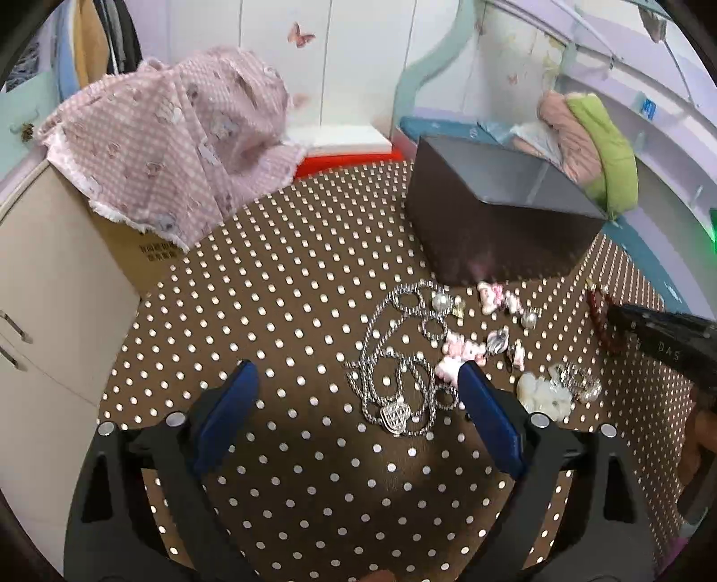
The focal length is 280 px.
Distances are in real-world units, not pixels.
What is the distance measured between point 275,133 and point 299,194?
0.90 metres

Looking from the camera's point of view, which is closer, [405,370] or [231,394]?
[231,394]

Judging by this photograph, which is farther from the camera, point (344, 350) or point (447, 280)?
point (447, 280)

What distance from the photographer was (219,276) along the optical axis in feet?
0.53

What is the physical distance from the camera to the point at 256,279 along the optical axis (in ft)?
0.54

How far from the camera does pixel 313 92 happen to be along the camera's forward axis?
1060 mm

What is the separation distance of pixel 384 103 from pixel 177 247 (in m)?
1.18

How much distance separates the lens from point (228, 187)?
630 mm

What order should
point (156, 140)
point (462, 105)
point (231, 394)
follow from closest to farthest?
point (231, 394), point (156, 140), point (462, 105)

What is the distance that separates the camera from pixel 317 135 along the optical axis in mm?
1103

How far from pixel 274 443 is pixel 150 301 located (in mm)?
123

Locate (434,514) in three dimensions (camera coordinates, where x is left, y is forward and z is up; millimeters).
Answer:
(-34, 88, -101)

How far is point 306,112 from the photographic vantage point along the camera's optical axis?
1.13 m

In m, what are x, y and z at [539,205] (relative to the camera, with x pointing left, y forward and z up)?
(-0.104, 0.128, 0.047)

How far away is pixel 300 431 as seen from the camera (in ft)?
0.36

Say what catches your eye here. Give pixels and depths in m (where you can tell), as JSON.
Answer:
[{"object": "pink checked cloth", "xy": [179, 134], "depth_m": 0.437}, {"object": "brown dotted table", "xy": [287, 278], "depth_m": 0.167}, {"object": "pale jade pendant", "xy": [545, 396], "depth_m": 0.119}, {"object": "silver chain necklace", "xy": [399, 358]}]

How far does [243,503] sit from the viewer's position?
0.08 m

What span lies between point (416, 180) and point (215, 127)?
661mm
